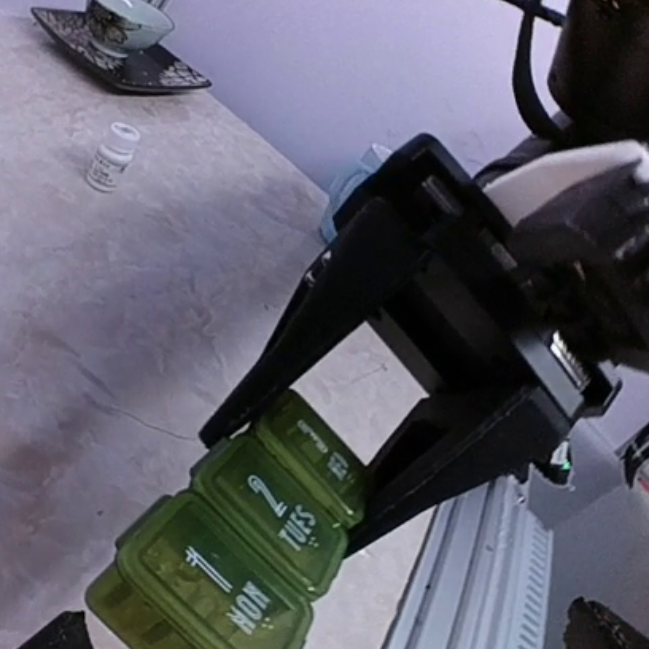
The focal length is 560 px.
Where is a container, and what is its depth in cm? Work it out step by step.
Pixel: (274, 509)
Opposite edges: (212, 450), (335, 573)
Size in pixels = √((335 − 212)² + (573 − 450)²) = 174 px
True size ≈ 4.1 cm
Depth = focal length × true size ÷ size in pixels = 560 × 4.1 ÷ 174 = 13.2 cm
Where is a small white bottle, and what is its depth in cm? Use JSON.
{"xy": [115, 155], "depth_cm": 38.8}
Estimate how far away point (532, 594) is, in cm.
40.2
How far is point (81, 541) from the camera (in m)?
0.228
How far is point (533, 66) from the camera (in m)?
0.611
